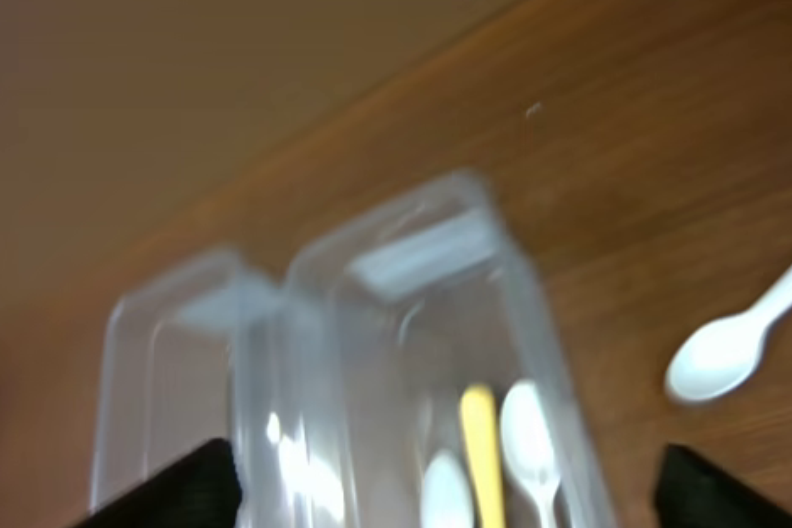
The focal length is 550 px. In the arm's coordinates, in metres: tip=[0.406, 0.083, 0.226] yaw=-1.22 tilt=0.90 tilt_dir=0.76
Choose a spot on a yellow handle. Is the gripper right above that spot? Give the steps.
Yellow handle: at (476, 405)
Going straight down, the gripper lands at: (643, 479)
Offset right in the image ≈ -0.093 m
Offset up in the image ≈ 0.043 m
Image right, in the arm's axes = (cos(yaw), sin(yaw)) = (cos(-1.22), sin(-1.22)) = (0.344, -0.939)
Image up, in the arm's axes = (-sin(yaw), cos(yaw)) = (0.939, 0.344)
Move = offset right · image right + offset up · image up = -0.093 · (0.344, -0.939) + 0.043 · (0.939, 0.344) = (0.008, 0.102) m
Target = tip + move = (0.406, 0.083) + (0.008, 0.102) = (0.414, 0.185) m
Distance to move = √(0.008² + 0.102²) = 0.102 m
Lined up (within 0.02 m)? 0.102 ≥ 0.02, so no
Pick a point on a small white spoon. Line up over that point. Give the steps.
Small white spoon: at (716, 359)
Going straight down, the gripper lands at: (643, 479)
Offset right in the image ≈ 0.044 m
Offset up in the image ≈ 0.060 m
Image right, in the arm's axes = (cos(yaw), sin(yaw)) = (cos(-1.22), sin(-1.22)) = (0.344, -0.939)
Image up, in the arm's axes = (-sin(yaw), cos(yaw)) = (0.939, 0.344)
Move = offset right · image right + offset up · image up = 0.044 · (0.344, -0.939) + 0.060 · (0.939, 0.344) = (0.071, -0.021) m
Target = tip + move = (0.406, 0.083) + (0.071, -0.021) = (0.477, 0.062) m
Distance to move = √(0.071² + (-0.021)²) = 0.074 m
Lined up already (within 0.02 m)? 0.074 ≥ 0.02, so no
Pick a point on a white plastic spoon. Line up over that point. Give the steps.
White plastic spoon: at (445, 489)
Going straight down, the gripper lands at: (643, 479)
Offset right in the image ≈ -0.116 m
Offset up in the image ≈ -0.006 m
Image right, in the arm's axes = (cos(yaw), sin(yaw)) = (cos(-1.22), sin(-1.22)) = (0.344, -0.939)
Image up, in the arm's axes = (-sin(yaw), cos(yaw)) = (0.939, 0.344)
Move = offset right · image right + offset up · image up = -0.116 · (0.344, -0.939) + (-0.006) · (0.939, 0.344) = (-0.046, 0.107) m
Target = tip + move = (0.406, 0.083) + (-0.046, 0.107) = (0.360, 0.190) m
Distance to move = √((-0.046)² + 0.107²) = 0.116 m
Lined up already (within 0.02 m)? 0.116 ≥ 0.02, so no
